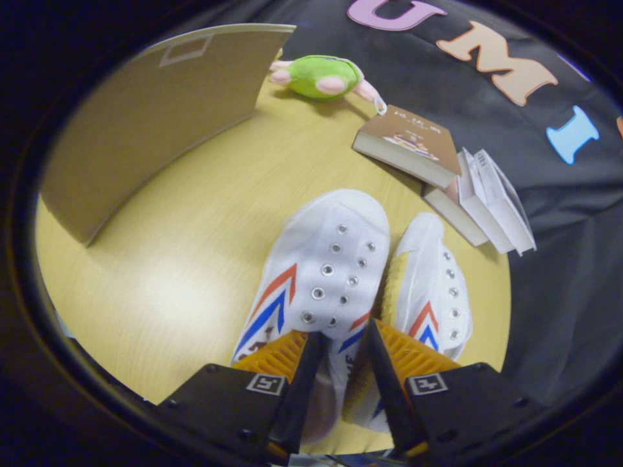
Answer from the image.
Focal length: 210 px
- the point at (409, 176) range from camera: 12 in.
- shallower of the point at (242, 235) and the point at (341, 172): The point at (242, 235).
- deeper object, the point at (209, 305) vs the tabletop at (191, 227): The tabletop at (191, 227).
